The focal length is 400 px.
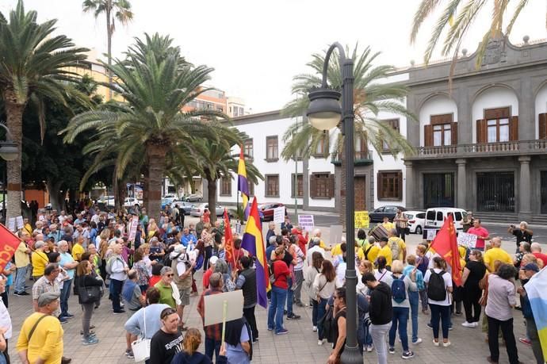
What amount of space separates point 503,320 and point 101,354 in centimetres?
651

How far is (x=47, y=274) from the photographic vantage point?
6.38m

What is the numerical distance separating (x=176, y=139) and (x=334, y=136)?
2204 cm

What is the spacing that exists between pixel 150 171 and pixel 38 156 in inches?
381

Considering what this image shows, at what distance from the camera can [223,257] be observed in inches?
353

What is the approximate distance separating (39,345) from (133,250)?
23.1ft

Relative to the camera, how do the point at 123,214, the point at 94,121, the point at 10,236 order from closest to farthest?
1. the point at 10,236
2. the point at 94,121
3. the point at 123,214

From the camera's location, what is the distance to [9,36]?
15.1 metres

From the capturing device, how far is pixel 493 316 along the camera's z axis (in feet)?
20.2

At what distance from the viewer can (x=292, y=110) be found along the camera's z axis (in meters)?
21.6

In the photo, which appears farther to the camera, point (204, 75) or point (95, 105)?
point (95, 105)

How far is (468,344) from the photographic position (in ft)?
23.5

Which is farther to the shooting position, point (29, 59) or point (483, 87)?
point (483, 87)

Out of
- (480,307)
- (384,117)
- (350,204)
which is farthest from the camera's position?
(384,117)

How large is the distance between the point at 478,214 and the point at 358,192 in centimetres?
1005

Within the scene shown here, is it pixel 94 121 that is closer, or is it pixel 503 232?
pixel 94 121

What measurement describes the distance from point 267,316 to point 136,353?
4.46 meters

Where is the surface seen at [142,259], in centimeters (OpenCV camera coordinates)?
(-266, 158, 808)

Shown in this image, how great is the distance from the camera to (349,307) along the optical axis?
15.4 feet

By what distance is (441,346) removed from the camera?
7078 millimetres

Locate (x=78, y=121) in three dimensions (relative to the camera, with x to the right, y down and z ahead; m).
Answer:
(-7.49, -2.31, 15.26)

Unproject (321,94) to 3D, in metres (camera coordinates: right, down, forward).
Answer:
(0.60, -1.09, 4.97)

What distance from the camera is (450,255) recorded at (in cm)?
791
